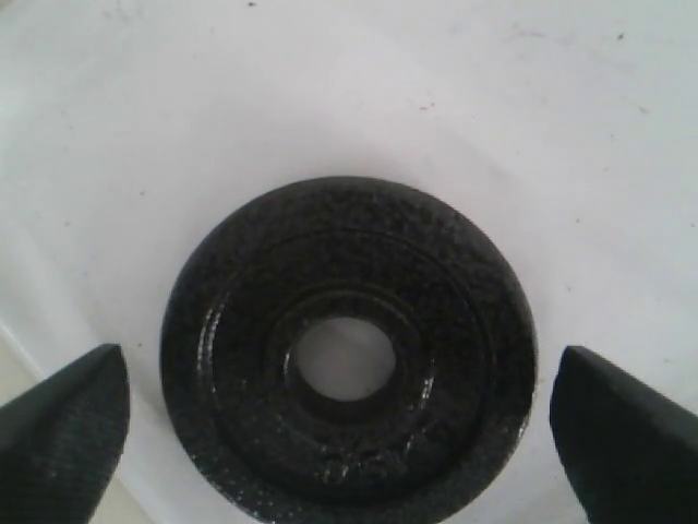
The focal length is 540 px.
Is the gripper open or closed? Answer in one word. Open
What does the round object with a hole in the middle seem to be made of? Black-coated metal, by its look
Tell me the distance from the viewpoint to the white tray @ (328, 88). Report lengths in cm. A rough figure will do. Write numbers in words. fourteen centimetres
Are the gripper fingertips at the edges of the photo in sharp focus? No, the fingertips look blurry.
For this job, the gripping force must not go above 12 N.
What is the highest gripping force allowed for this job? The highest gripping force allowed is 12 N.
From this vantage point, how far off is the black plate @ (458, 317), in cm? A rough figure will do. Write numbers in words. thirteen centimetres
